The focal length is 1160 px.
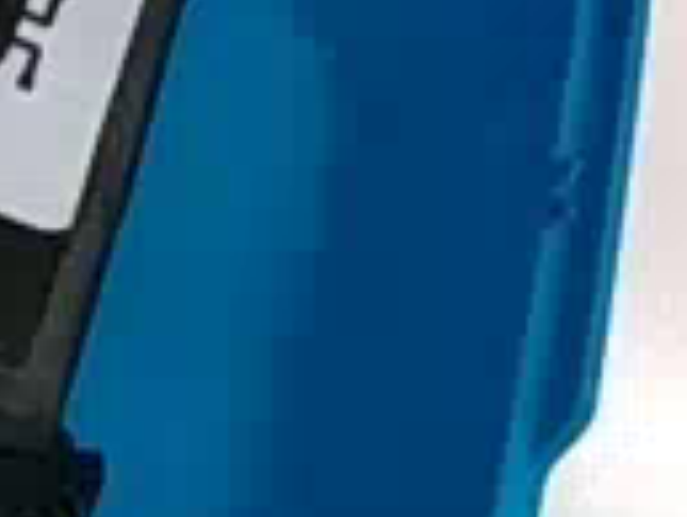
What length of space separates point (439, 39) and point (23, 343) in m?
0.120

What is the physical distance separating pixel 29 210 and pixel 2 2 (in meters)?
0.037

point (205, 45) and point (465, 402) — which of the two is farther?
point (205, 45)

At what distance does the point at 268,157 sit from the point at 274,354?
45 mm

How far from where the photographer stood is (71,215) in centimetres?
21.3

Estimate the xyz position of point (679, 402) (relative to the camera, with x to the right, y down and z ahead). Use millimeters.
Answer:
(109, 47, 370)

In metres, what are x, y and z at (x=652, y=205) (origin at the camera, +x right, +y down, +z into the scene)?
(0.102, -0.017, 0.372)

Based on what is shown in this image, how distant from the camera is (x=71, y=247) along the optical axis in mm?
213

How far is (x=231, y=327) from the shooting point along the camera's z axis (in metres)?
0.265

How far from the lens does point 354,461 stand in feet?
0.809

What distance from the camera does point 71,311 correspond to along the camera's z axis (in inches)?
8.34

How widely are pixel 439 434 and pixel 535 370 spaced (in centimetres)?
2.3

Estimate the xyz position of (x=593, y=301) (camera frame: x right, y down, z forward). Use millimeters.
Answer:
(50, 9, 230)

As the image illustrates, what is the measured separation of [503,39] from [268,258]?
0.240 feet

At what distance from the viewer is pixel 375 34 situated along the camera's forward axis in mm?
281

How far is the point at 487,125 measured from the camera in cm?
25.5

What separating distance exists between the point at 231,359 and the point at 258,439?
1.8cm

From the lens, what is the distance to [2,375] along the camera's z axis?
20.3 cm

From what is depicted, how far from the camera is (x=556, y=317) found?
0.231 meters
